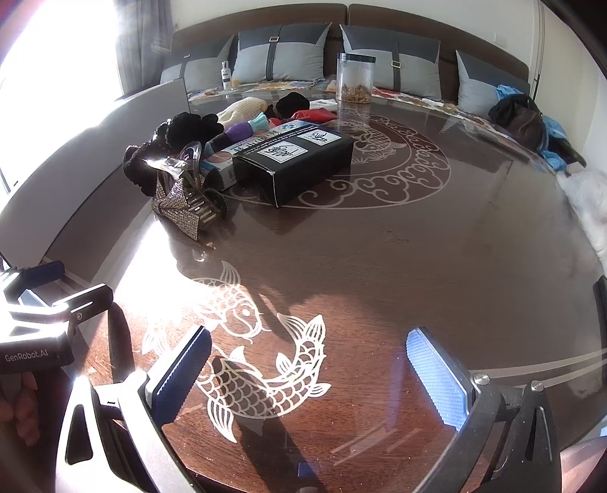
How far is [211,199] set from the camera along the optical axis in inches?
6.79

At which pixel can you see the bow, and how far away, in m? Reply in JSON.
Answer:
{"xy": [178, 205], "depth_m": 0.149}

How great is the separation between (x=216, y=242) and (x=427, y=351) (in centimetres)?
14.8

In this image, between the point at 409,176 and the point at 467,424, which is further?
the point at 409,176

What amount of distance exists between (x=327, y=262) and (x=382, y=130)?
275 millimetres

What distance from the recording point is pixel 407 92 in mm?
912

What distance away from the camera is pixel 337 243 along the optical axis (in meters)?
0.159

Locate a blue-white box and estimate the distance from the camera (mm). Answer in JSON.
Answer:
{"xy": [224, 161], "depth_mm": 189}

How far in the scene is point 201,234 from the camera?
16.5 cm

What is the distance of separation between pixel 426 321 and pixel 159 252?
192mm

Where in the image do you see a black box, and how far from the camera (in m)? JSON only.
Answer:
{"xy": [296, 159], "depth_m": 0.167}

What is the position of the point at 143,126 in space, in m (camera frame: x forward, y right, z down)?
(0.296, -0.300, -0.246)

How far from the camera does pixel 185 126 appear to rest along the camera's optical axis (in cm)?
15.7

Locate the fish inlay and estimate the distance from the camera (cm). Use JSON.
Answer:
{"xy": [243, 313], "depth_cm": 12.6}

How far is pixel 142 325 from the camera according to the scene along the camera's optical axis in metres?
0.117

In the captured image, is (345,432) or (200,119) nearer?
(345,432)

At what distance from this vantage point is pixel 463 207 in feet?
0.621

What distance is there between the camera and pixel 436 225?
171 mm

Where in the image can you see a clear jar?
[354,78]

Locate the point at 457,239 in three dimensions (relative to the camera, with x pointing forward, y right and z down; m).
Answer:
(0.162, 0.123, -0.017)

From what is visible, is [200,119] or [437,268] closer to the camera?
[437,268]

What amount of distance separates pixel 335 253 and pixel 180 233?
123mm
